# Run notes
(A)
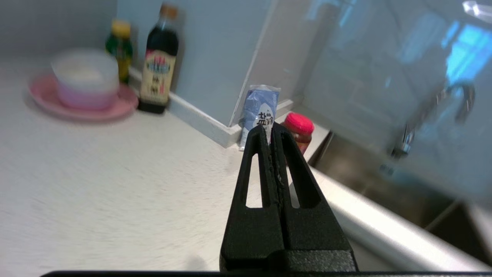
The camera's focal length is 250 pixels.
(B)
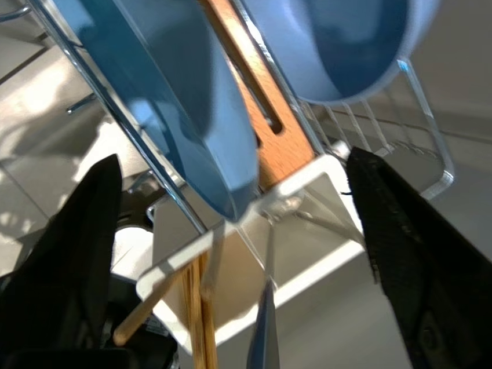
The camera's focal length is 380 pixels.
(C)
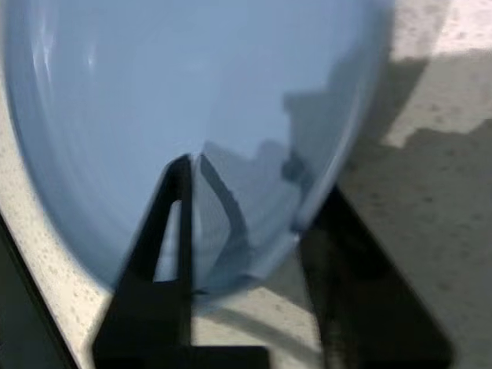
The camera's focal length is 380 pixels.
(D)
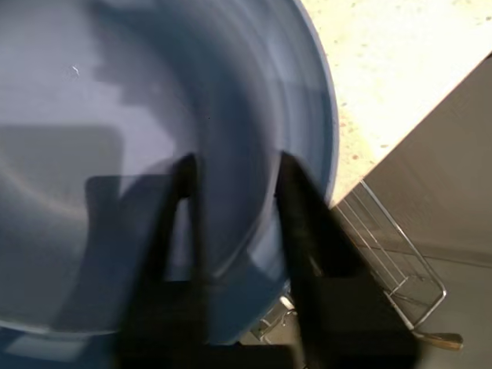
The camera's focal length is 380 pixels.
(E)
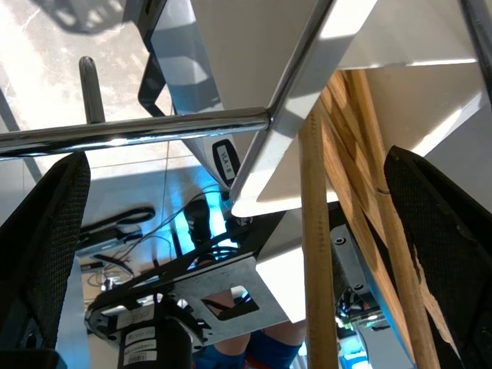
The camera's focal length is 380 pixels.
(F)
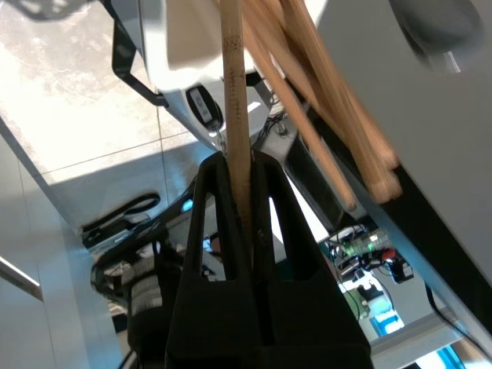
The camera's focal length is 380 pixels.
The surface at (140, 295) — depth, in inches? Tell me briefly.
About 16.6 inches.
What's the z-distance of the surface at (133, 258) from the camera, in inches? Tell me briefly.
Close to 17.5 inches.
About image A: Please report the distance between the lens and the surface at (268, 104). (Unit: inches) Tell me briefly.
The depth is 22.2 inches.
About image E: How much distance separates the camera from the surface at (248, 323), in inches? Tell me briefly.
Depth: 19.3 inches.
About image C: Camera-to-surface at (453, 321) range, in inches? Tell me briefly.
The camera is 4.5 inches from the surface at (453, 321).
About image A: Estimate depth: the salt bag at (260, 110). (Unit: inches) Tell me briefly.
That's 22.2 inches.
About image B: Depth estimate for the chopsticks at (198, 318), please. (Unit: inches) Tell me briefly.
Depth: 10.4 inches.
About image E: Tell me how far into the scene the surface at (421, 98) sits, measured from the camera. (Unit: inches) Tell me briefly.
5.8 inches or so.
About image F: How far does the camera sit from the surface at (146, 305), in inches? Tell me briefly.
It's about 16.2 inches away.
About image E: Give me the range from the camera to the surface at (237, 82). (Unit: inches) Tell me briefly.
The depth is 6.8 inches.
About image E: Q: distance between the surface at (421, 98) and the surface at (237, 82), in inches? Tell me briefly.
I'd say 3.0 inches.
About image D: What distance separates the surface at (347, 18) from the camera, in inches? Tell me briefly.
About 8.0 inches from the camera.
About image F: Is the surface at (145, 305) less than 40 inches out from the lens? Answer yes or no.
yes
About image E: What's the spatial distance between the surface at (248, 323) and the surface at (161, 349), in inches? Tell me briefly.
My estimate is 4.9 inches.
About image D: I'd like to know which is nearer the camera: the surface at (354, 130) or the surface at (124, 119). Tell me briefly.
Looks like the surface at (124, 119).
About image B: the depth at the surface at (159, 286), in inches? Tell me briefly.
Maybe 9.8 inches.
